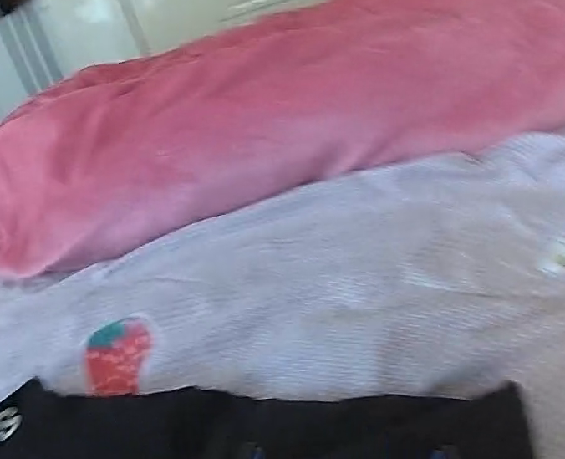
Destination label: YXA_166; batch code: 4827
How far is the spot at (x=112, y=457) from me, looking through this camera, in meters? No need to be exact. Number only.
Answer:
0.23
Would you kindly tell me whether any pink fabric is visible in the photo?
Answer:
Yes, there is pink fabric in the photo.
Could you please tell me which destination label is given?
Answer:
The destination label is YXA_166.
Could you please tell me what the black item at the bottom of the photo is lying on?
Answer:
The black item appears to be lying on the pale, light grey fabric.
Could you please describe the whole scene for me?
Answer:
A long, bunched-up pink fabric stretches across the upper part of the view, behind a pale sheet or cover with a red and green strawberry-like print. A black item is partly visible along the bottom edge, and a pale panelled surface can be seen in the background.
